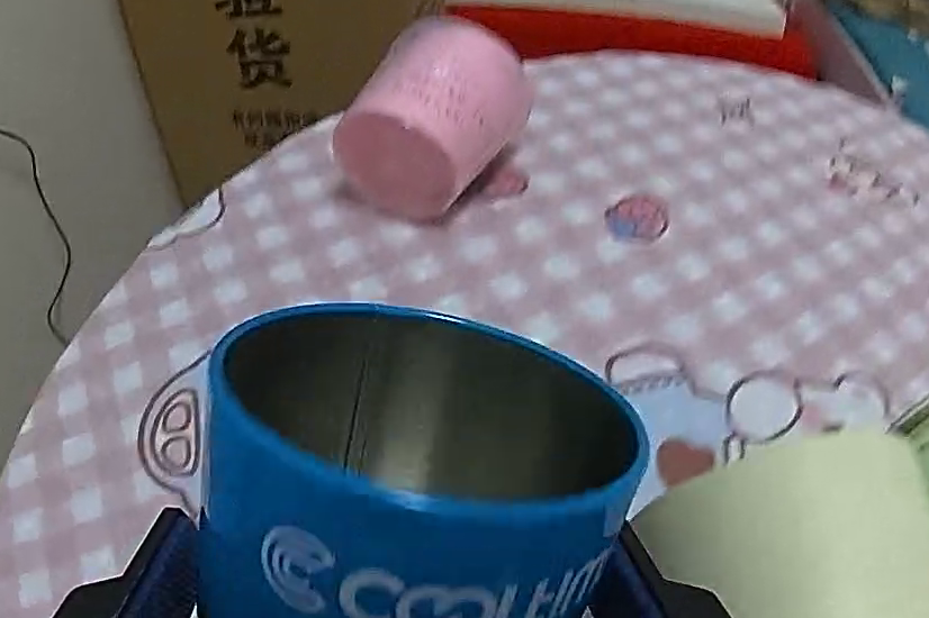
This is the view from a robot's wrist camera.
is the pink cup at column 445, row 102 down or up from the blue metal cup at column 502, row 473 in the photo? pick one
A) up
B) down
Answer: A) up
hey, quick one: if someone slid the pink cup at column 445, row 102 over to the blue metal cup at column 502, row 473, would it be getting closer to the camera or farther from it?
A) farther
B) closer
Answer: B) closer
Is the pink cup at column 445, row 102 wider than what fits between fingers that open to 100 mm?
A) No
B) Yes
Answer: A) No
